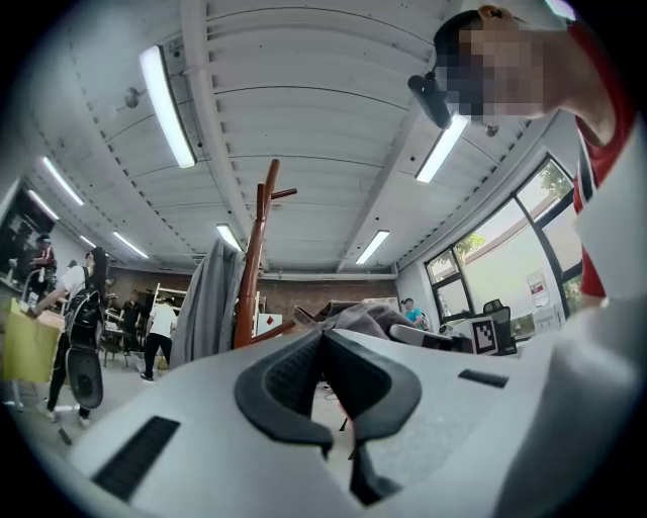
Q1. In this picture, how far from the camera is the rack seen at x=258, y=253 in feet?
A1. 1.1 feet

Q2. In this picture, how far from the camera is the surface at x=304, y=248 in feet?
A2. 10.6 feet

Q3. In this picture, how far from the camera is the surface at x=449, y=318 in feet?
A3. 8.7 feet

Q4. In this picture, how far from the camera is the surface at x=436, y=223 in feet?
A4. 8.4 feet

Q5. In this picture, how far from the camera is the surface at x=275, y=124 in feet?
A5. 3.7 feet

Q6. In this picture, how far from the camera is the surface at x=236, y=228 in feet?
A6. 8.1 feet

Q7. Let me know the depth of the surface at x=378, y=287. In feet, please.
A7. 13.6 feet

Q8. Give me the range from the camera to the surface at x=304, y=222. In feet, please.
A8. 8.1 feet

